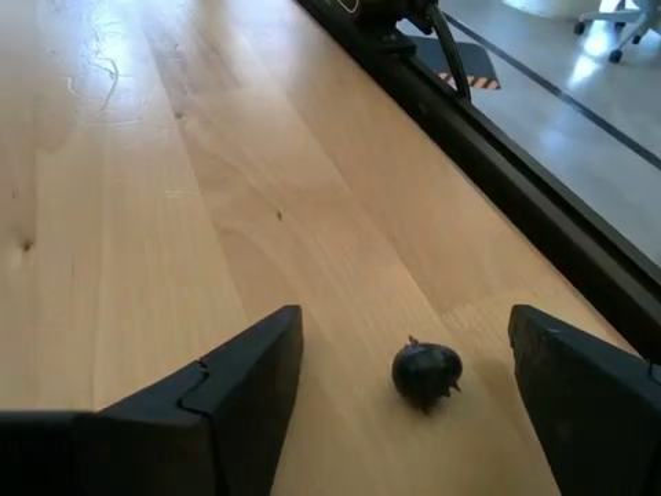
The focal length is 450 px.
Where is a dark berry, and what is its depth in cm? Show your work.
Position in the image: (427, 374)
Edges: (411, 405), (442, 344)
Span in pixels = √((442 - 411)² + (405 - 344)²) = 68 px
True span ≈ 1.6 cm
Distance = focal length · true span / span in pixels = 450 · 1.6 / 68 = 10.6 cm
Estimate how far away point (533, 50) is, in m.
2.248
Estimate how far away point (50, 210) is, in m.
0.131
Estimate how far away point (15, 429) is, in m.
0.036
